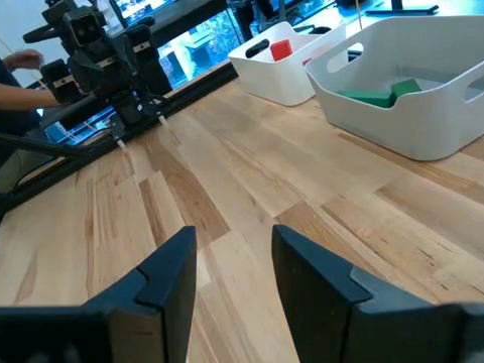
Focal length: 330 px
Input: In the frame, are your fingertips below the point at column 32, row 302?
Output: No.
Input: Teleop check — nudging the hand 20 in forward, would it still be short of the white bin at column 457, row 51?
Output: No.
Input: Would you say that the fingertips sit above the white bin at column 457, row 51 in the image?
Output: No.
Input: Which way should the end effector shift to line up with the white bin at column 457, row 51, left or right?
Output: right
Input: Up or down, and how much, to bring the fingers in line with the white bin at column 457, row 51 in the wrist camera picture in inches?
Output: up: 2.6
